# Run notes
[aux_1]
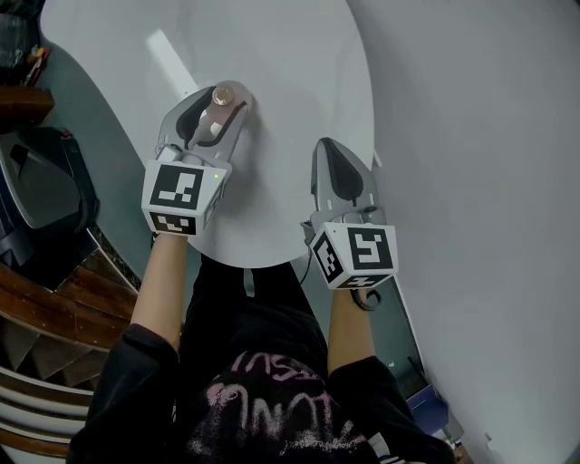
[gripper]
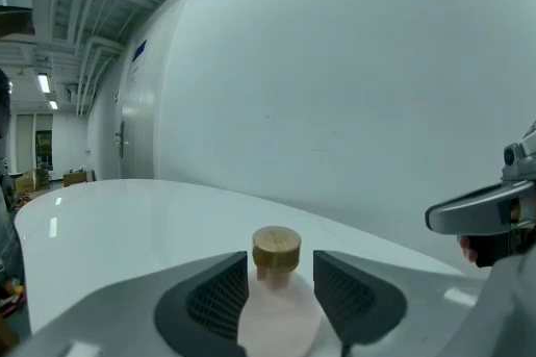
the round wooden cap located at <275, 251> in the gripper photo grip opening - 2.8 cm
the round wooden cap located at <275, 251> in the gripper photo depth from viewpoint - 8.2 cm
